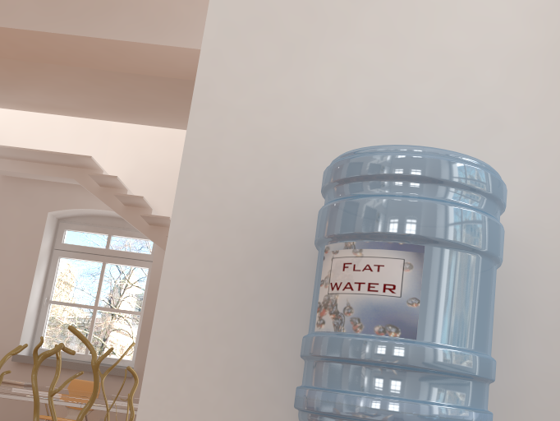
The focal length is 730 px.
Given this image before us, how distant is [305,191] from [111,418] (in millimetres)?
6786

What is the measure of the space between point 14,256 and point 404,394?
782cm

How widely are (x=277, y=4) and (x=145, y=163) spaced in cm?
685

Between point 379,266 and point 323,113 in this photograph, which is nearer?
point 379,266

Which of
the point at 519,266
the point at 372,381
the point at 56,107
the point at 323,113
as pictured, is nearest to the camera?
the point at 372,381

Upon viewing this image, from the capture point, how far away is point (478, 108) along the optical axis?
181 cm

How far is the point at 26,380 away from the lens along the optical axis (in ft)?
26.3

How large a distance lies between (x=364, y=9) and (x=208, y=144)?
537 millimetres

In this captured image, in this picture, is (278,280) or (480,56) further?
(480,56)

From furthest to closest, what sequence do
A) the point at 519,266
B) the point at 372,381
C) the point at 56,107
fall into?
1. the point at 56,107
2. the point at 519,266
3. the point at 372,381

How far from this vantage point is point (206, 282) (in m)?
1.73

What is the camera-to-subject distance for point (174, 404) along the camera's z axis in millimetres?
1664

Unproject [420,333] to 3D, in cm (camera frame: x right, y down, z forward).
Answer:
(24, 21, 126)

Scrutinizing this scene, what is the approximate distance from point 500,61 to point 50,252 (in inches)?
301

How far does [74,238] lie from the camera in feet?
34.6

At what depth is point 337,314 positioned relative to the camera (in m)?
1.32

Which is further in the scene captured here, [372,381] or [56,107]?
[56,107]

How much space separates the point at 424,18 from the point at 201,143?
0.66 m

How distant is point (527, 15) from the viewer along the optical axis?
1.86 metres

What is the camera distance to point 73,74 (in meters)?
6.32

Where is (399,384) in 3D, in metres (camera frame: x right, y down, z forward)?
(0.20, 0.30, 1.24)

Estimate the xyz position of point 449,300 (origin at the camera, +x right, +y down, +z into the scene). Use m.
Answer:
(0.30, 0.16, 1.28)

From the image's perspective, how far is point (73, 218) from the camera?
8.80m
